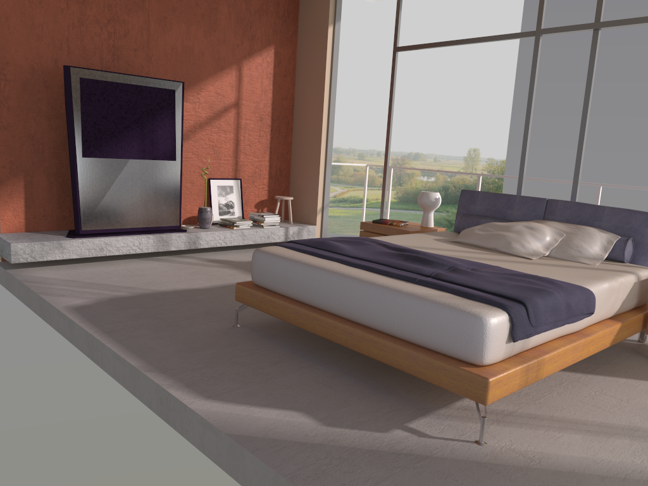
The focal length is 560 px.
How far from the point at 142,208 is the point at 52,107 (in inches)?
50.0

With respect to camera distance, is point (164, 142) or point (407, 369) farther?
point (164, 142)

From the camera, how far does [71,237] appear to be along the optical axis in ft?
17.4

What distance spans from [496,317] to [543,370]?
0.49 metres

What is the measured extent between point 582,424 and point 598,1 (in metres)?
3.63

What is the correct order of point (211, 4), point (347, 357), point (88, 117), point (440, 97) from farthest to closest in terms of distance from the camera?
point (440, 97), point (211, 4), point (88, 117), point (347, 357)

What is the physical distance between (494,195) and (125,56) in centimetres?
398

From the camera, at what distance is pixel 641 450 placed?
8.27ft

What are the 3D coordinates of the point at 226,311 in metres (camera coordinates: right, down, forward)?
(-0.73, 0.51, 4.22)

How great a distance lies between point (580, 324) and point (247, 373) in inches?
74.3

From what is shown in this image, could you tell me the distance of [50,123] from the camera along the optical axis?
545 centimetres

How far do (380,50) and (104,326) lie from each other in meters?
21.7

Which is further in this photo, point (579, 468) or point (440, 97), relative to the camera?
point (440, 97)

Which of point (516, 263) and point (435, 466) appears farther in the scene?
point (516, 263)

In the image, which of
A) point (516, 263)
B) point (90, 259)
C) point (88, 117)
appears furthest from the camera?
point (90, 259)

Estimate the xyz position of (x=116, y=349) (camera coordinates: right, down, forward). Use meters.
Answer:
(-1.23, 0.63, 3.32)

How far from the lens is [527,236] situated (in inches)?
164

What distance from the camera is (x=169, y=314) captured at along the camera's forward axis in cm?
406

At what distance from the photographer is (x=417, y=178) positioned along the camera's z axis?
2421 centimetres

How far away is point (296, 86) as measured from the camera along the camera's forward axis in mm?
7355

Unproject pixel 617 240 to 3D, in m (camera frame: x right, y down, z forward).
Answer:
(2.12, -0.02, 4.06)

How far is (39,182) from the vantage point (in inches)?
215

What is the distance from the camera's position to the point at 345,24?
23.0 meters
